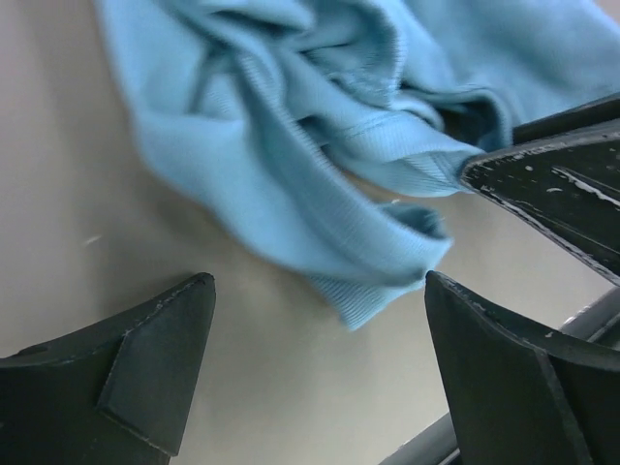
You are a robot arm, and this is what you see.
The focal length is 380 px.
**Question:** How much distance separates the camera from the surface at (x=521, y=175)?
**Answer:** 147 millimetres.

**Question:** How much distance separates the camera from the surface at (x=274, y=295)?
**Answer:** 166 millimetres.

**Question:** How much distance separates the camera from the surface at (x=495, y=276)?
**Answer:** 237 millimetres.

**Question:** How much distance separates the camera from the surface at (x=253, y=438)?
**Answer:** 158 millimetres.

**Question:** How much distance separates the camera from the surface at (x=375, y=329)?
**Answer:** 191 millimetres.

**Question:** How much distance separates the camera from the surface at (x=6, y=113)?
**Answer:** 125 millimetres.

